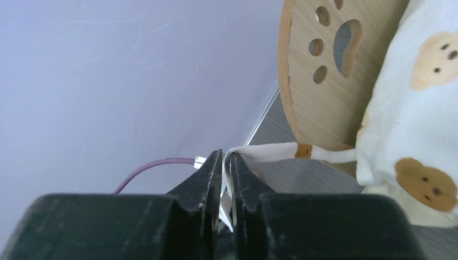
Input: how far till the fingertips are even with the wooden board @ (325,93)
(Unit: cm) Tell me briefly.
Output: 7.1 centimetres more.
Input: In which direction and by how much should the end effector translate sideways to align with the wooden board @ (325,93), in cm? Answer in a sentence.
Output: My estimate is 8.5 centimetres right.
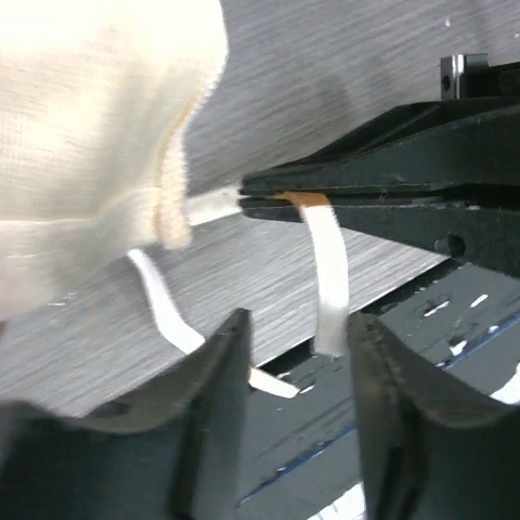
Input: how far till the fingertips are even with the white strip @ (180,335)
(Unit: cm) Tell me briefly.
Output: 4.2 centimetres more.
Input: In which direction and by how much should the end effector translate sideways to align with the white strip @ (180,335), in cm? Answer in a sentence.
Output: My estimate is 6.6 centimetres left.
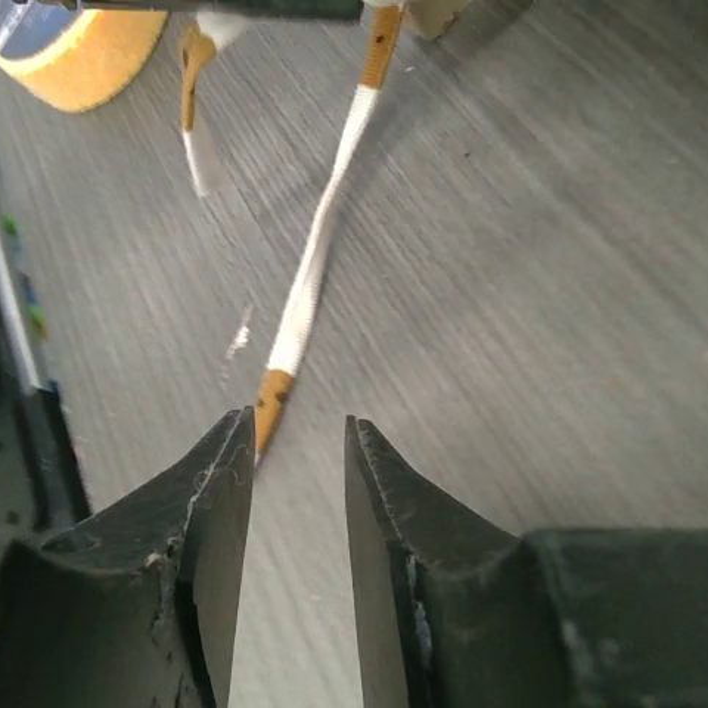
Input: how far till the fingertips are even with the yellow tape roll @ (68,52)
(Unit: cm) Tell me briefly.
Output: 24.3 centimetres more.
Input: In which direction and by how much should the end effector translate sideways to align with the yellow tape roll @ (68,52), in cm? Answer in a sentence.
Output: My estimate is 12.0 centimetres left.
